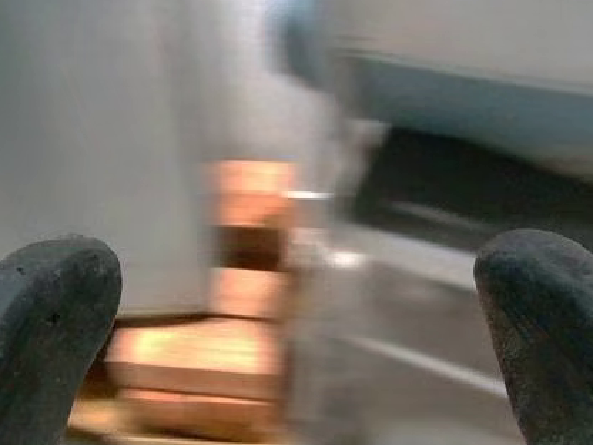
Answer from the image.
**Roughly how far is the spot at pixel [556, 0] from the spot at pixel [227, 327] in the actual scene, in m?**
About 0.548 meters

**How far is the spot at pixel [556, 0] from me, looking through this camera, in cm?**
About 38.6 centimeters

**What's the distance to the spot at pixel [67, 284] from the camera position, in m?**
About 0.079 meters

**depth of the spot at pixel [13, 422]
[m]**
About 0.066 meters

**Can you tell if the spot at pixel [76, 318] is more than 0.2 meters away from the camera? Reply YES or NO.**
NO

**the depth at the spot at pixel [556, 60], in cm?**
About 43.9 centimeters

